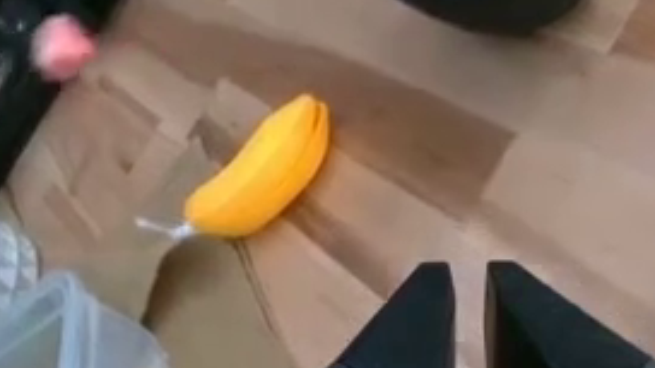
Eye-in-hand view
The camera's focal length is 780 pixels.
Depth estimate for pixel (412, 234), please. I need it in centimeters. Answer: Around 33.3 cm.
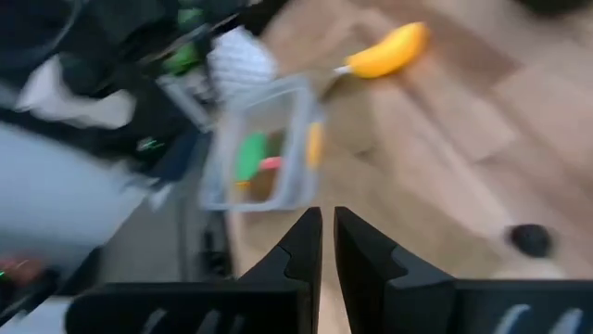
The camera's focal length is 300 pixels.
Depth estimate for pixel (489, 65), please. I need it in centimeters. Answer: Around 27.9 cm.
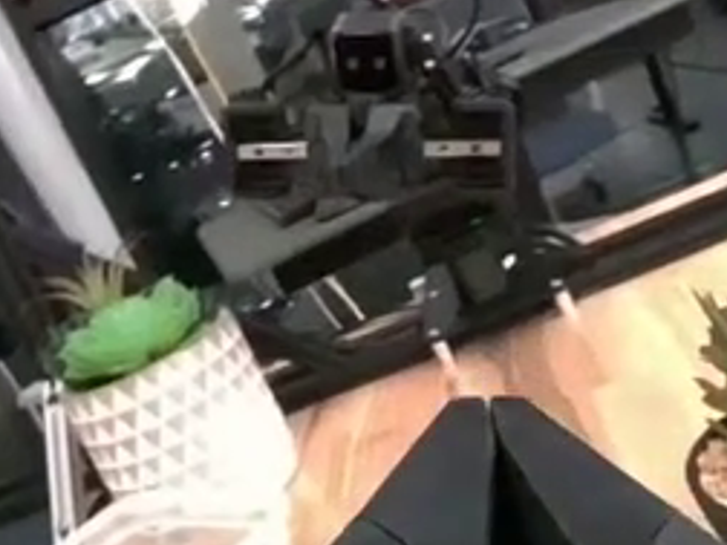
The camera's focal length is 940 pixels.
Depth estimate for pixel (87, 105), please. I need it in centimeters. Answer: Around 376.3 cm.
